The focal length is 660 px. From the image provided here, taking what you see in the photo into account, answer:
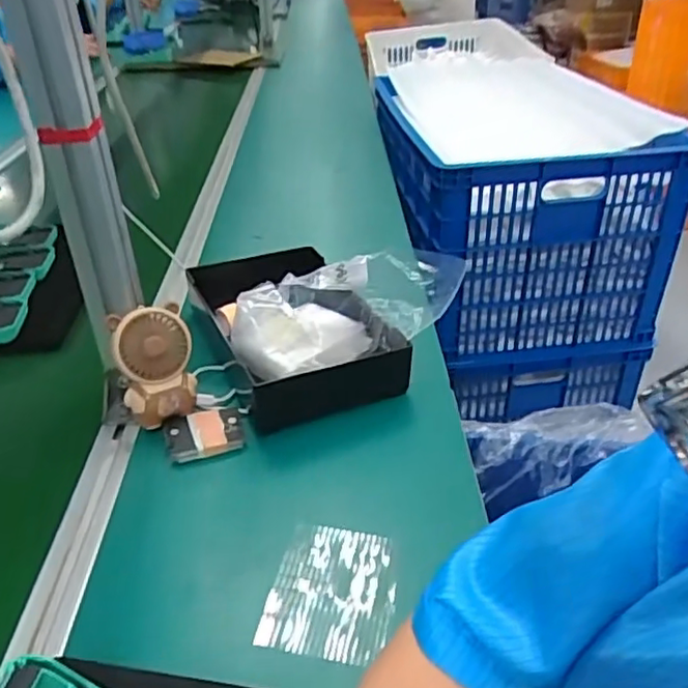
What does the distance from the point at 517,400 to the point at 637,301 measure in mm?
277

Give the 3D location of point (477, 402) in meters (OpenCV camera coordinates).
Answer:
(0.253, 0.111, 1.255)

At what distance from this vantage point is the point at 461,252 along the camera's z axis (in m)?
1.064

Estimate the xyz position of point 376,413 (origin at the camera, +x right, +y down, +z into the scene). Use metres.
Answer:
(0.031, 0.066, 0.626)

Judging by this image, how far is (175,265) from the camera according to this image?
2.487 feet

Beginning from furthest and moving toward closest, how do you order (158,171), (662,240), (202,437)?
(158,171), (662,240), (202,437)

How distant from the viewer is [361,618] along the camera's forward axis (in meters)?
0.445

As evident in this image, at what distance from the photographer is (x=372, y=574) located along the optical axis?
1.555 ft

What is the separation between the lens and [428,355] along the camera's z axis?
618 millimetres

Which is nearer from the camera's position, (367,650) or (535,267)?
(367,650)

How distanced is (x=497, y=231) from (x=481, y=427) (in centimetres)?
37.6

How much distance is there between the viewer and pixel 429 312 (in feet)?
2.070

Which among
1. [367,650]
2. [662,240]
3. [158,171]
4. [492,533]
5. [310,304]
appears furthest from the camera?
[158,171]

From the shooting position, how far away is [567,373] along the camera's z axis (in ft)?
4.027

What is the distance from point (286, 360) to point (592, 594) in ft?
1.264

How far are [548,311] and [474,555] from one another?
87.4 cm

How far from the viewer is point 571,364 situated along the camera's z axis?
3.981 feet

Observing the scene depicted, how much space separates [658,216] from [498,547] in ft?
2.907

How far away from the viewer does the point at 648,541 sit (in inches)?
9.93

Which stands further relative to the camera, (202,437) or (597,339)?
(597,339)

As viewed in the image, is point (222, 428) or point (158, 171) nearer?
point (222, 428)

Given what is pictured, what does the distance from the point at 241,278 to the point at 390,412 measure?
0.247 metres

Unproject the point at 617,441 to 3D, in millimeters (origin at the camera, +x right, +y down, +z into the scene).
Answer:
(317, 114, 767)
